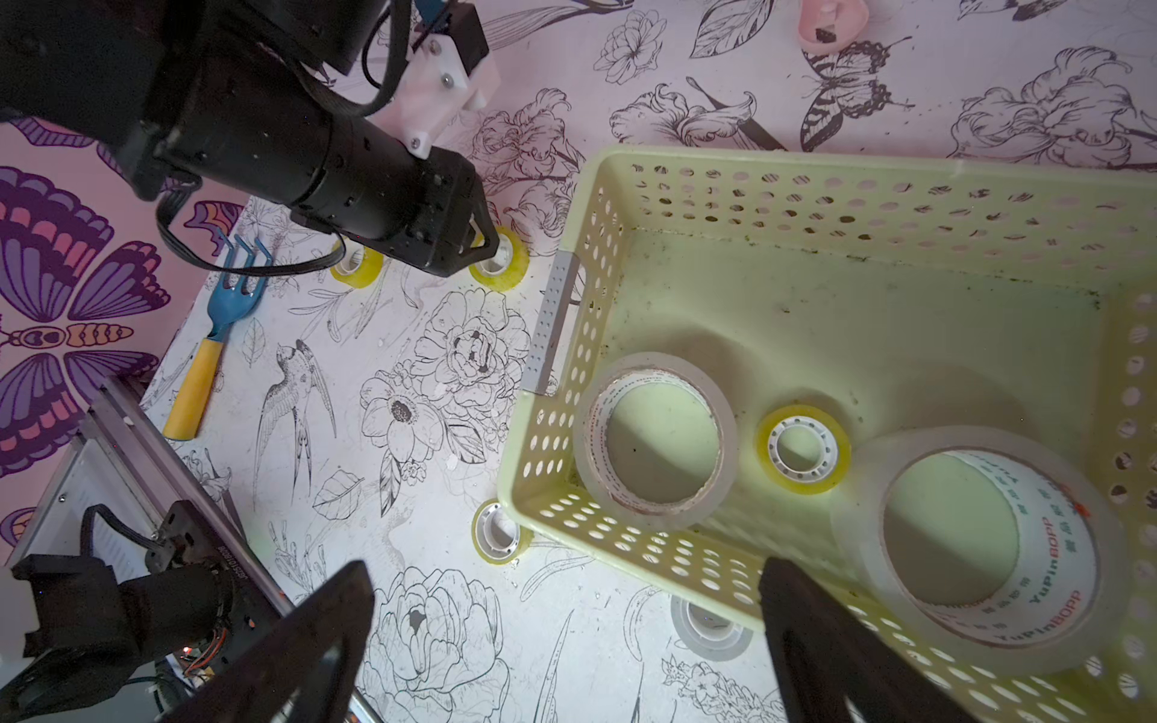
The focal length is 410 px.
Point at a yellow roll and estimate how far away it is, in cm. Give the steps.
Pixel: (813, 480)
Edge pixels: (783, 486), (821, 410)
Size in pixels = sqrt((821 - 783)^2 + (486 - 410)^2) = 85 px
Physical size: about 4.7 cm
Distance from the camera = focal length * physical size / size in pixels = 410 * 4.7 / 85 = 22.7 cm
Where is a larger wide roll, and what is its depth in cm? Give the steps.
Pixel: (1046, 621)
Edge pixels: (933, 645), (1034, 442)
Size in pixels = sqrt((1034 - 933)^2 + (645 - 442)^2) = 227 px
Physical size: about 9.9 cm
Distance from the camera = focal length * physical size / size in pixels = 410 * 9.9 / 227 = 17.9 cm
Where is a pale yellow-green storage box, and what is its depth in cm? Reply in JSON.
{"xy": [898, 292], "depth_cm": 25.2}
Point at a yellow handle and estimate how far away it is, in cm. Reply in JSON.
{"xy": [187, 413], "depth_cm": 42.2}
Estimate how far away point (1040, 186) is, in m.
0.178
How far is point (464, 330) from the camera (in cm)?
35.2
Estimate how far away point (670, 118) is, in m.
0.325
